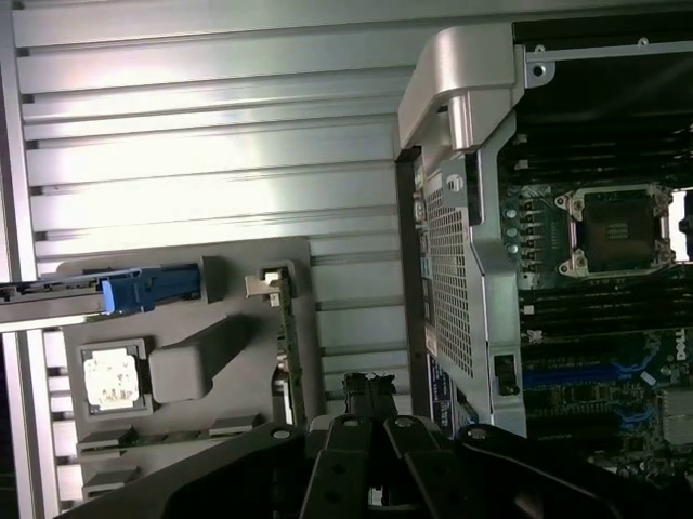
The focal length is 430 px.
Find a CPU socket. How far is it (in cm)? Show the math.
Location: (617, 224)
Opposite edges: (568, 234), (667, 228)
Size in pixels = sqrt((667 - 568)^2 + (234 - 228)^2) = 99 px
Physical size ≈ 8.0 cm
Distance = focal length * physical size / size in pixels = 430 * 8.0 / 99 = 34.7 cm
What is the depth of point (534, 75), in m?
0.201
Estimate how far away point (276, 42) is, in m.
0.359
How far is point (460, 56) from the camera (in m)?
0.198
